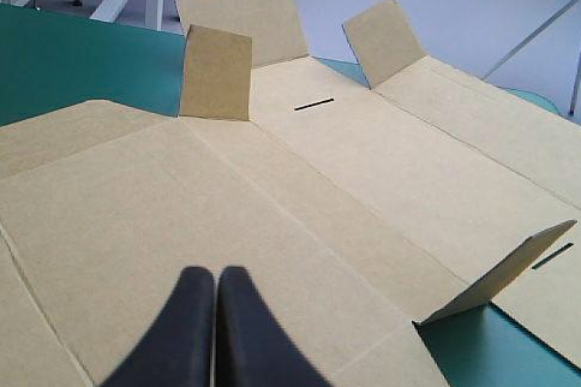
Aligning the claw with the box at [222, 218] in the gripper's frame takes 1 cm right and 14 cm down.
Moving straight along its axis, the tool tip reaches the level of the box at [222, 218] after 32 cm.
